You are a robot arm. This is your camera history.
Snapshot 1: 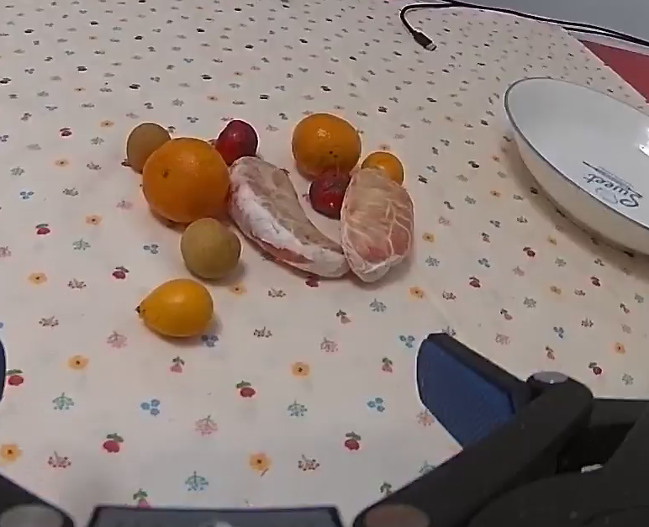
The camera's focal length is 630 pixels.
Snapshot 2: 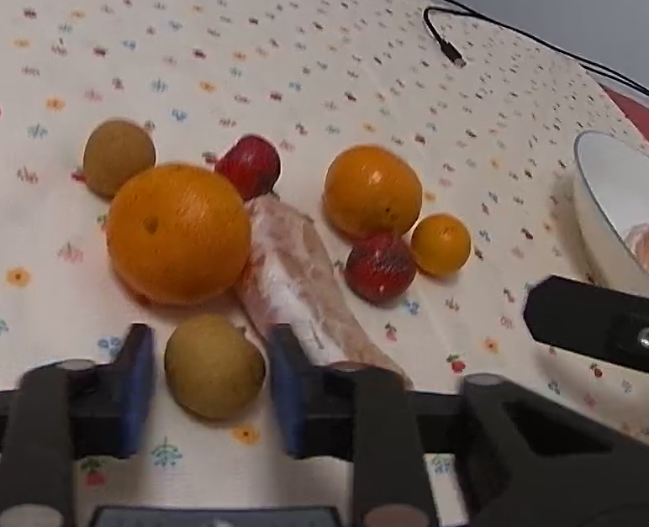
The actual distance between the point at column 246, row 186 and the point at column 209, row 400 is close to 10 centimetres.
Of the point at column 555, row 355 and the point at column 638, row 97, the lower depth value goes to the point at column 555, row 355.
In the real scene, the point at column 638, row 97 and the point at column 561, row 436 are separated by 84 centimetres, point to point.
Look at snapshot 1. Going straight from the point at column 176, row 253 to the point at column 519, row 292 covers 18 centimetres.
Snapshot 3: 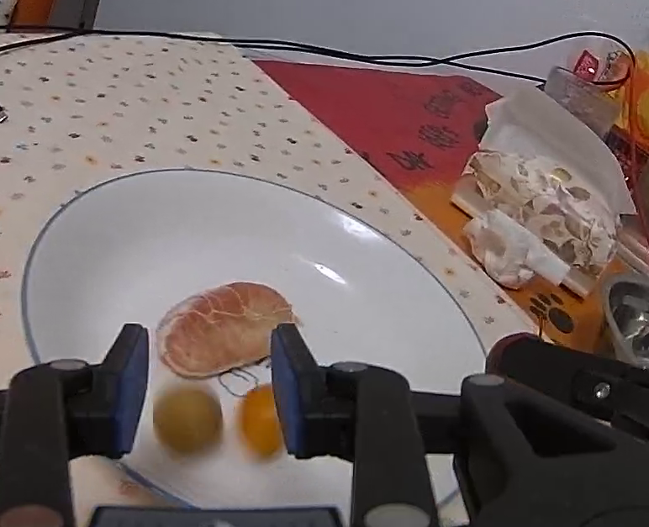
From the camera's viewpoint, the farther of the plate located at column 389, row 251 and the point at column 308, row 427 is the plate located at column 389, row 251.
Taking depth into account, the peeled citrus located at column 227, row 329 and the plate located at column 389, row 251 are 11 centimetres apart.
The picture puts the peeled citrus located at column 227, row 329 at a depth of 27 centimetres.
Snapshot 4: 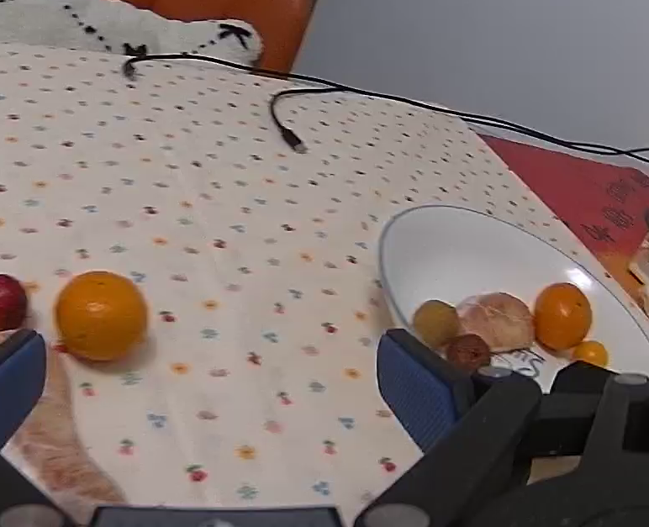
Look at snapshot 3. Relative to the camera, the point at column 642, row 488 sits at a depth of 7 centimetres.
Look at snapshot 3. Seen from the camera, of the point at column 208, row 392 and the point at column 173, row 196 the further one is the point at column 173, row 196.
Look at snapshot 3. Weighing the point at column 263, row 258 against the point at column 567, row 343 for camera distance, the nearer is the point at column 263, row 258.
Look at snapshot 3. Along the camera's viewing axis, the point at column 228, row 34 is 132 centimetres out.
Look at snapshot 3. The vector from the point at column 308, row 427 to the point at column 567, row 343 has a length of 35 centimetres.
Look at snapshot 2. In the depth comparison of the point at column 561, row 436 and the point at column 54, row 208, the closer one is the point at column 561, row 436.
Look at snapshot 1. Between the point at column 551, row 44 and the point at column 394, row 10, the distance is 21 centimetres.
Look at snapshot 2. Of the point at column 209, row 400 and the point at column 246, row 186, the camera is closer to the point at column 209, row 400.
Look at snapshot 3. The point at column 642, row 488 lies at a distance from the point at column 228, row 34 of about 139 centimetres.
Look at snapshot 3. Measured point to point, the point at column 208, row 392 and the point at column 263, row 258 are 11 centimetres apart.
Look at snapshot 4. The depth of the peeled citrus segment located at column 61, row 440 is 20 centimetres.
